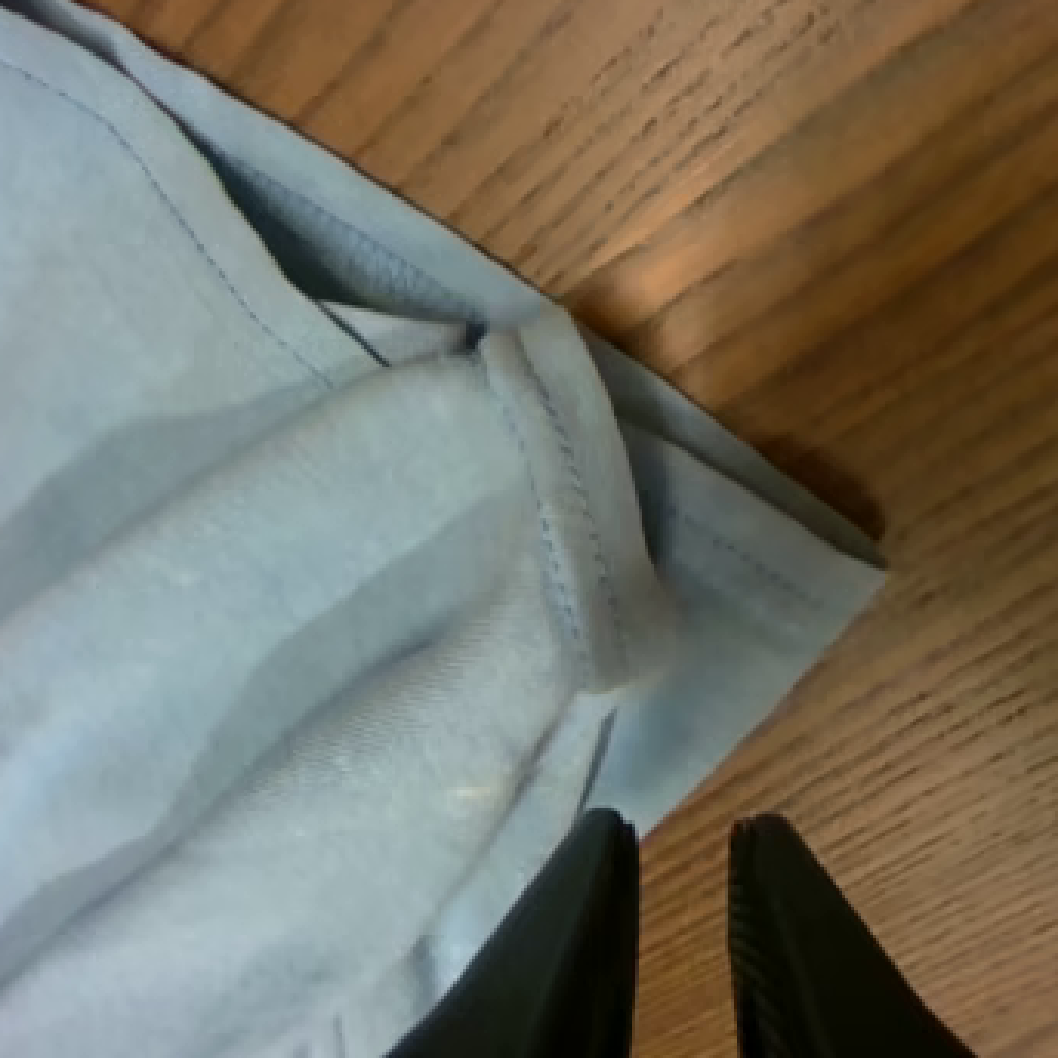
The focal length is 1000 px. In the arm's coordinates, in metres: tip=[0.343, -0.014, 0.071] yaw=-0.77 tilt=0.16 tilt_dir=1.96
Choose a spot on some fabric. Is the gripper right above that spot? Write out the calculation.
Fabric: at (272, 581)
Going straight down, the gripper lands at: (746, 556)
Offset right in the picture ≈ -0.080 m
Offset up in the picture ≈ -0.008 m
Picture right, in the arm's axes = (cos(yaw), sin(yaw)) = (cos(-0.77), sin(-0.77)) = (0.718, -0.696)
Picture up, in the arm's axes = (-sin(yaw), cos(yaw)) = (0.696, 0.718)
Move = offset right × picture right + offset up × picture up = -0.080 × (0.718, -0.696) + (-0.008) × (0.696, 0.718) = (-0.063, 0.050) m
Goal = tip + move = (0.343, -0.014) + (-0.063, 0.050) = (0.280, 0.036) m
Distance to move = √((-0.063)² + 0.050²) = 0.080 m
Lined up (within 0.02 m)? 0.080 ≥ 0.02, so no
